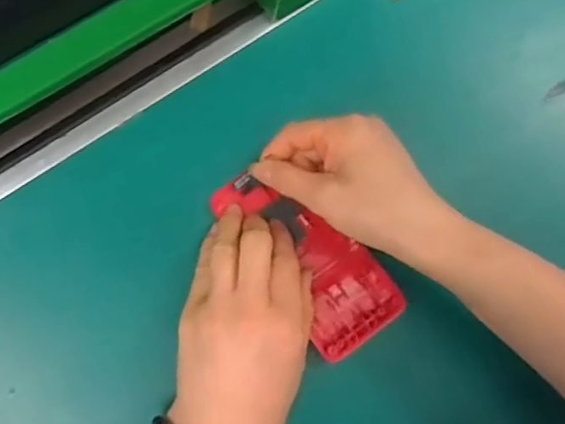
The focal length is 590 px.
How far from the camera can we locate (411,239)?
33.9 cm

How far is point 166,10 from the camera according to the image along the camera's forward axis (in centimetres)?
31.0

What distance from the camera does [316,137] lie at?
1.156ft

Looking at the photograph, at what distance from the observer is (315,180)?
0.350 meters

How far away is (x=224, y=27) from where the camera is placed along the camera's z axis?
1.323 ft

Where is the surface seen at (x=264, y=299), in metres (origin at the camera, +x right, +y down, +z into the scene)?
(-0.013, 0.044, 0.328)

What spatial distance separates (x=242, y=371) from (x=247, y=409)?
19 mm

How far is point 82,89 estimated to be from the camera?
1.245ft

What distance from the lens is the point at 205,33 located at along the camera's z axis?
400 mm

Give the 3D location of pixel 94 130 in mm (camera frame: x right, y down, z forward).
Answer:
(-128, -55, 377)

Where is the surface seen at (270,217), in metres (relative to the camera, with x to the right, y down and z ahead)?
(-0.011, 0.001, 0.384)

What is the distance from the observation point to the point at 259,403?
322 millimetres

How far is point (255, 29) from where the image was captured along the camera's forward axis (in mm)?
407

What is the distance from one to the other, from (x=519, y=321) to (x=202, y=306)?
0.161 m

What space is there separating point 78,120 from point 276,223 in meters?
0.151

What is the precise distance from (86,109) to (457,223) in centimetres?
23.8
